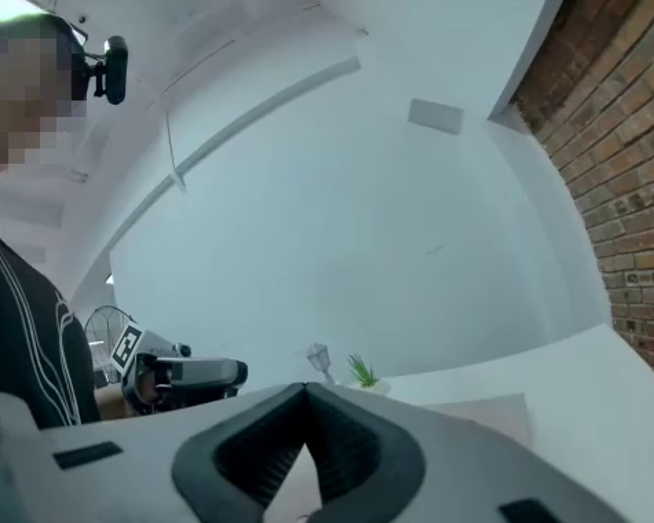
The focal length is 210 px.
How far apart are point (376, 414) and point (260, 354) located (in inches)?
36.41

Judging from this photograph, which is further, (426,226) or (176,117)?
(176,117)

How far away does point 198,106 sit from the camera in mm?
1072

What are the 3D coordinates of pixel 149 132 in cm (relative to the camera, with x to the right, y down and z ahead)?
(-139.3, -106.3, 118.9)

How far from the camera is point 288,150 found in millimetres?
926

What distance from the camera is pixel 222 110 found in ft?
3.31

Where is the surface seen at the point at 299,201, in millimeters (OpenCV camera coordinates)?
(-118, -262, 885)

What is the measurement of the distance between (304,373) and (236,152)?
115.7 cm

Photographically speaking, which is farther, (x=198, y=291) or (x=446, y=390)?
(x=198, y=291)

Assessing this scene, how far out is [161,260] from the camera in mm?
1047

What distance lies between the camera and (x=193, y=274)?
38.63 inches

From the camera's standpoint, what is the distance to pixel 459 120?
68.8 cm

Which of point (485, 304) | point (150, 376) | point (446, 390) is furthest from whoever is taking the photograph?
point (485, 304)

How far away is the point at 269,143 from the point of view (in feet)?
3.13

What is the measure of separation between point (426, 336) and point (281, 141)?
1080 mm

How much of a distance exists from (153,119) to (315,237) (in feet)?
5.83

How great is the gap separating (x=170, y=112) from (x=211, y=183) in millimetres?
920

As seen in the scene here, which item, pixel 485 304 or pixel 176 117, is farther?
pixel 176 117

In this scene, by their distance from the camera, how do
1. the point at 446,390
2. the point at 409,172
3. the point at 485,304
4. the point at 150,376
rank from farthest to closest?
the point at 409,172, the point at 485,304, the point at 446,390, the point at 150,376

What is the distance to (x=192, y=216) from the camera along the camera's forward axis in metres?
1.02

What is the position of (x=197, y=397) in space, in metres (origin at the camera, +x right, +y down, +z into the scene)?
(-0.133, 0.141, 0.167)

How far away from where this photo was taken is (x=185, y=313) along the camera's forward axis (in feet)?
3.20

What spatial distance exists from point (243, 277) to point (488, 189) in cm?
111.9
